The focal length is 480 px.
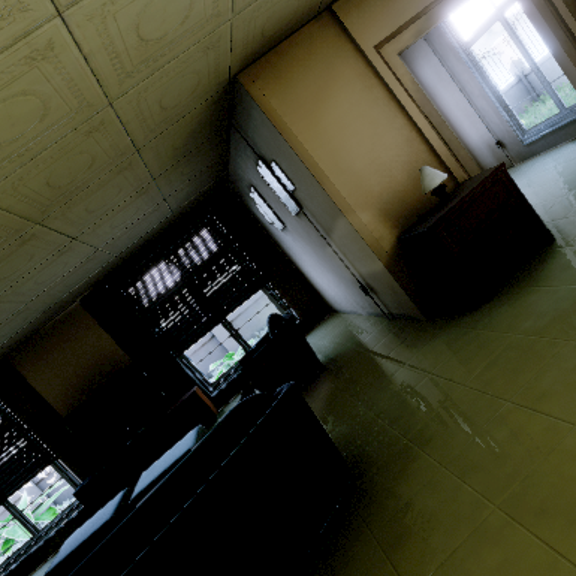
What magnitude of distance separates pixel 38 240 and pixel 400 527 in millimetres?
3825

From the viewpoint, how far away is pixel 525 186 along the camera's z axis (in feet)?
20.3

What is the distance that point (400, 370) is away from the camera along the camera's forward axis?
3.93 m

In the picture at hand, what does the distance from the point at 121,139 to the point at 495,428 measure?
131 inches

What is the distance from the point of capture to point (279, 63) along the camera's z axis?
4.30 m

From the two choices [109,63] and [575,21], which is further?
[575,21]

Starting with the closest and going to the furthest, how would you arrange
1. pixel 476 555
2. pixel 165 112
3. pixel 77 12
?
pixel 476 555, pixel 77 12, pixel 165 112

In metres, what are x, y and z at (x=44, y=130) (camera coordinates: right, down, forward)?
(-1.41, -0.91, 2.99)

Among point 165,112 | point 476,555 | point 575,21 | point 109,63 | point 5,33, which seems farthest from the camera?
point 575,21

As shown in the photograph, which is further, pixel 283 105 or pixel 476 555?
pixel 283 105

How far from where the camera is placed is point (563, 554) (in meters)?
1.52

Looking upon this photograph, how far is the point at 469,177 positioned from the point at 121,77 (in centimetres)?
312

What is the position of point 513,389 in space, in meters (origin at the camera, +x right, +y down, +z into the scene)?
(1.26, 0.56, 2.52)

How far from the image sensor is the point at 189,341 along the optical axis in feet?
26.2

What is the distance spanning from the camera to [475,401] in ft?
8.87

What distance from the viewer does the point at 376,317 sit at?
19.5 feet

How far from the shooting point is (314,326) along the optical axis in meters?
8.33

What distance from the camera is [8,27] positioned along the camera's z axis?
7.00 feet

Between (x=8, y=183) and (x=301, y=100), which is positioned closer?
(x=8, y=183)

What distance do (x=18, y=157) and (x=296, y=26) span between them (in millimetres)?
2578

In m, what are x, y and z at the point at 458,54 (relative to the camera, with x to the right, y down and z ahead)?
(2.69, -3.62, 7.37)

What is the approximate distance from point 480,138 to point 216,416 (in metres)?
6.51

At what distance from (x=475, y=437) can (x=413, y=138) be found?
2995 mm
